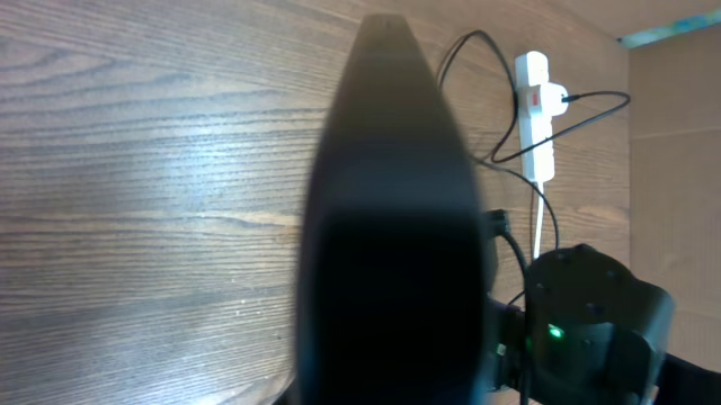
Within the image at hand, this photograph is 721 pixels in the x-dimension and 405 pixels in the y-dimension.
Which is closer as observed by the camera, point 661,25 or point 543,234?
point 543,234

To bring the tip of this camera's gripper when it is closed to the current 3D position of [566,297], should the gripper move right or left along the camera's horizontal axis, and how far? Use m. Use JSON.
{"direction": "right", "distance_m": 0.117}

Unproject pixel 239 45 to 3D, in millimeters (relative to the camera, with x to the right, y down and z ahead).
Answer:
(-114, -147, 340)

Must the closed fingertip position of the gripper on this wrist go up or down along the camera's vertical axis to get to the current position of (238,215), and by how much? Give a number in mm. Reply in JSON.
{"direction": "up", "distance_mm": 22}

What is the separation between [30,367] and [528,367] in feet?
1.14

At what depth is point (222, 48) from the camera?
33.1 centimetres

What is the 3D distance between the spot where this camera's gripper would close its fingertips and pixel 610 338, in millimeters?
170

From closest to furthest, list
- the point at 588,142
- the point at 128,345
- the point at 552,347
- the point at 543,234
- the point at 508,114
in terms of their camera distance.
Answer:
the point at 552,347
the point at 128,345
the point at 508,114
the point at 543,234
the point at 588,142

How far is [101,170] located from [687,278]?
1039 millimetres

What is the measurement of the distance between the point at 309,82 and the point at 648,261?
0.88 metres

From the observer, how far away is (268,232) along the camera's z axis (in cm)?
35.5

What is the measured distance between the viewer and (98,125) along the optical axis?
278mm

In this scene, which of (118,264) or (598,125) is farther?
(598,125)

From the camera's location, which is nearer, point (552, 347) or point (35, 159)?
point (552, 347)

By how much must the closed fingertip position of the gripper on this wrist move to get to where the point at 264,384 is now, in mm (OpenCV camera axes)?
(-93, 142, 257)

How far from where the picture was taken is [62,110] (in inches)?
10.46

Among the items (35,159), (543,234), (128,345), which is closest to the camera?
(35,159)

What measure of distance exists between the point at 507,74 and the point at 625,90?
0.47 meters

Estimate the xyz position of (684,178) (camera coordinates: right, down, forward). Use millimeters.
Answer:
(692, -53, 776)

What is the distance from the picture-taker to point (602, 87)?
77.6cm

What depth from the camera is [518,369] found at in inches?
10.14

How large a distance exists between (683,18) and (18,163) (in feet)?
3.54

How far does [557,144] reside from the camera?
0.67 meters

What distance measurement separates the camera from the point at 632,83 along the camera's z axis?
856mm

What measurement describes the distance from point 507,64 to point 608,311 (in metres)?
0.49

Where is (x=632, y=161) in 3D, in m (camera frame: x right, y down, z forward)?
(0.639, -0.098, 0.854)

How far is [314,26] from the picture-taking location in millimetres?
385
